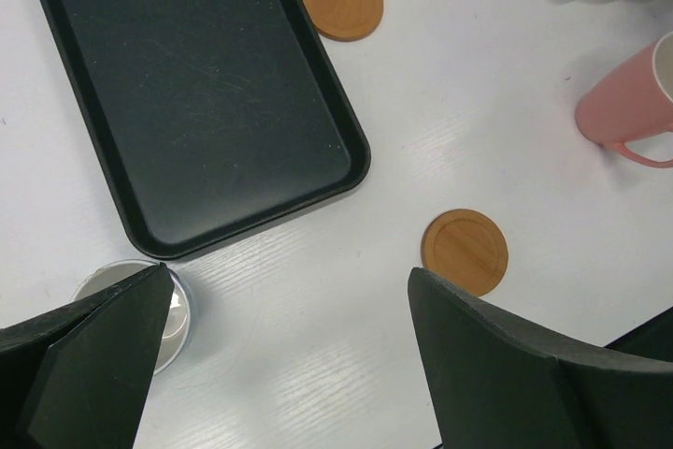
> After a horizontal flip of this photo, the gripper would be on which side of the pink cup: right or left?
Right.
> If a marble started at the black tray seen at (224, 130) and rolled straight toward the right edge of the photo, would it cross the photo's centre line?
Yes.
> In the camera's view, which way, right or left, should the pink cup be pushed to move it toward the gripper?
Left.
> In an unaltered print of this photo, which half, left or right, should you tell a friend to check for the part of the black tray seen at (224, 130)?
Left.
